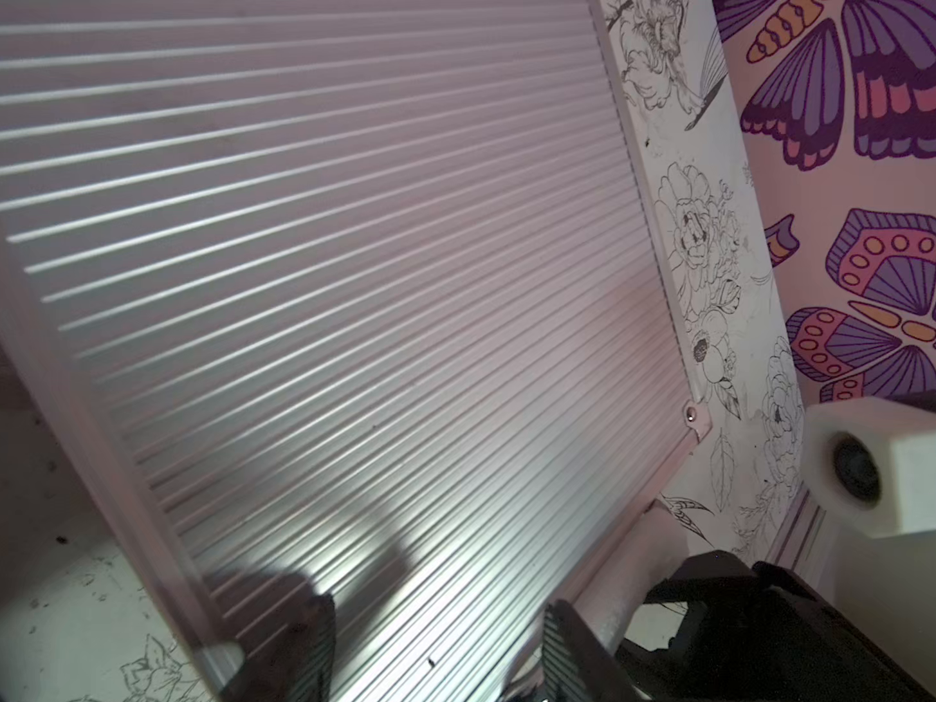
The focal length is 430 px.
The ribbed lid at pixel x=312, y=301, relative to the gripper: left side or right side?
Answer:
left
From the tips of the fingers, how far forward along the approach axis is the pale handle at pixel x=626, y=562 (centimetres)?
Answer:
roughly 4.5 centimetres
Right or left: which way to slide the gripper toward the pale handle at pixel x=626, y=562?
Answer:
right
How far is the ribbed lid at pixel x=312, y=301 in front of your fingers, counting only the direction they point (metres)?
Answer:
roughly 0.033 metres
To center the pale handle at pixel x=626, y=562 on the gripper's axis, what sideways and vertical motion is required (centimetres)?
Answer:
6.4 centimetres to the right; 3.4 centimetres down
